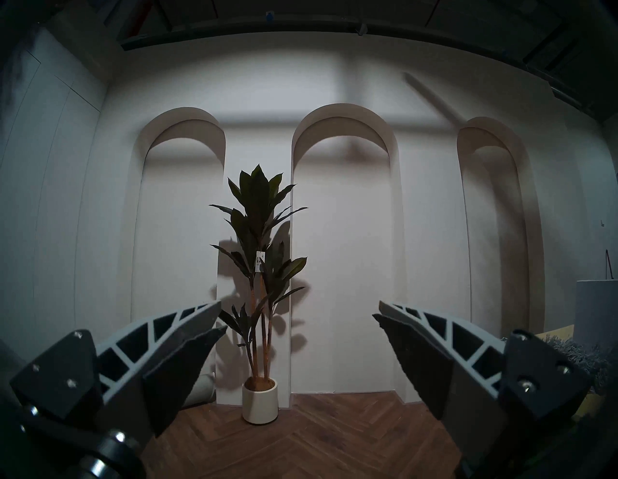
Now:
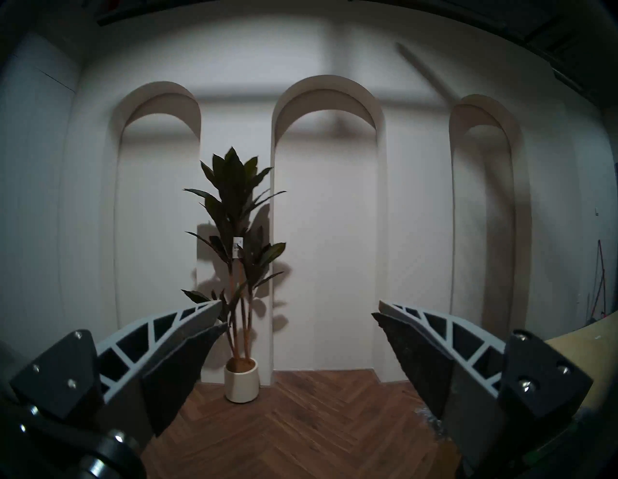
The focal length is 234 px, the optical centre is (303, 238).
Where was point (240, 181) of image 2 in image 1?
[264, 197]
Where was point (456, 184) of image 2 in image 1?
[467, 202]
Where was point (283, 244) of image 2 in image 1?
[304, 259]
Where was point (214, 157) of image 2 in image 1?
[242, 173]
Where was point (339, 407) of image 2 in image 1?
[363, 428]
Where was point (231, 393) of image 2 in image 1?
[249, 414]
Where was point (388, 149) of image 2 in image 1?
[401, 169]
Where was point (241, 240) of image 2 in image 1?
[263, 254]
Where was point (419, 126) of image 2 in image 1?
[429, 148]
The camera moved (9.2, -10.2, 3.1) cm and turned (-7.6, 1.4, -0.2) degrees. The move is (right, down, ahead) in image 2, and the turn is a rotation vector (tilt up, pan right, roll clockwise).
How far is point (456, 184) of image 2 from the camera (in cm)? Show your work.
Same point in image 1: (467, 202)
Lens distortion: too large to triangulate
Depth by eye ≈ 178.7 cm
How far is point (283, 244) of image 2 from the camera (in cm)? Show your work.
Same point in image 1: (304, 259)
Lens distortion: small
Corrected for the turn = (304, 259) rotated by (7.6, -1.4, 0.2) degrees = (298, 228)
Parallax in y = 228 - 244 = -16 px
Pixels from centre = 228 - 238 = -10 px
Depth = (focal length × move down - pixels from centre × move ahead) / parallax = (234 × (-10.2) - (-10) × 3.1) / (-16) = (-2386.8 - (-31)) / (-16) = -2355.8 / (-16) = 147.2 cm
